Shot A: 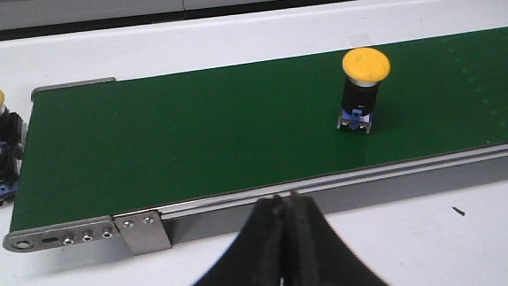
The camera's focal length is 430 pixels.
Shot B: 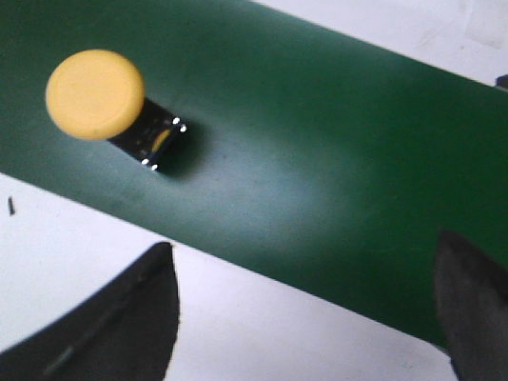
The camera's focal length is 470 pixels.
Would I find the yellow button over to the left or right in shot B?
Left

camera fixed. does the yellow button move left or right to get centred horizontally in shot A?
Left

